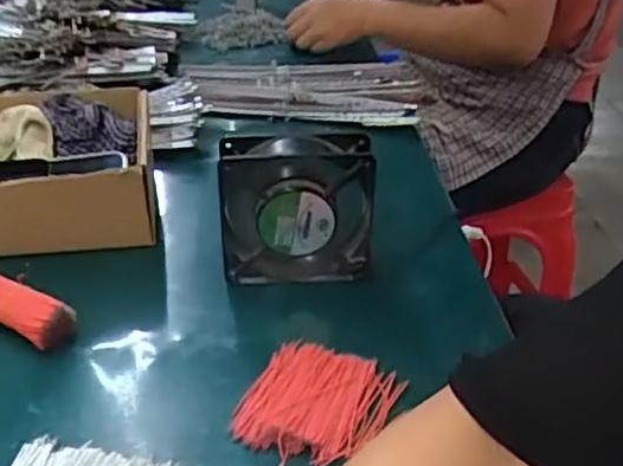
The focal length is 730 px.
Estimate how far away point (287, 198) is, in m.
0.571
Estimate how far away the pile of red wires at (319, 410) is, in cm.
49.4
